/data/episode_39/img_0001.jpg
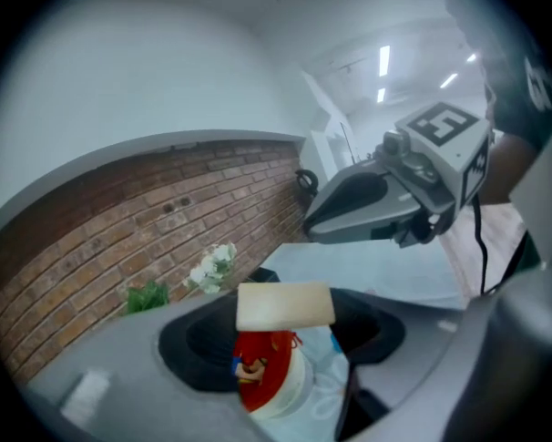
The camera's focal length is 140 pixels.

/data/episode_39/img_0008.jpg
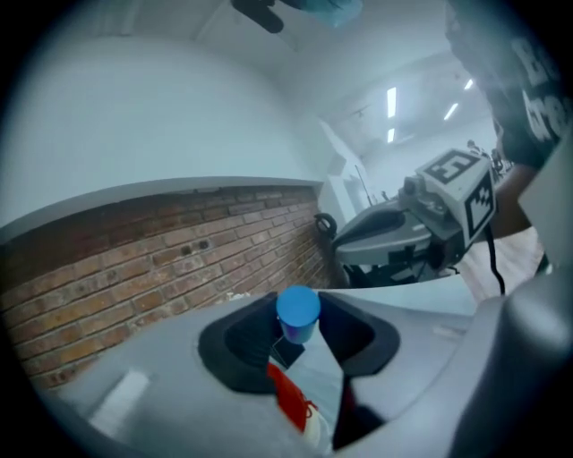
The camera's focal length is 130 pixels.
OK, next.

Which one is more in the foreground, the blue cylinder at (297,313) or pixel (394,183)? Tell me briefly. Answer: The blue cylinder at (297,313), it seems.
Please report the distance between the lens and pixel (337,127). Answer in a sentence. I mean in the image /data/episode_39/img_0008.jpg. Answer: It's roughly 2.701 meters from the lens.
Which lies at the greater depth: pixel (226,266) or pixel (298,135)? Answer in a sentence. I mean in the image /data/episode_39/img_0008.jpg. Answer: Pixel (298,135) lies farther out.
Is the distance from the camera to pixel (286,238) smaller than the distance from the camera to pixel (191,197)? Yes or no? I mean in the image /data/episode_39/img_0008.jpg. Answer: No.
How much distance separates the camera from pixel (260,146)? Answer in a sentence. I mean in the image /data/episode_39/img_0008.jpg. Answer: That's 0.670 meters.
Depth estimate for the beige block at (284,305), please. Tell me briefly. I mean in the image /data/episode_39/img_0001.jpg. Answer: 0.072 meters or so.
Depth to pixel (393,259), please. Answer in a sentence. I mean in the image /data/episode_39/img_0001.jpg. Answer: It's 0.369 meters away.
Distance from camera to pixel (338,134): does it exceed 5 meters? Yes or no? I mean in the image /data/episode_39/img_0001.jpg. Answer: No.
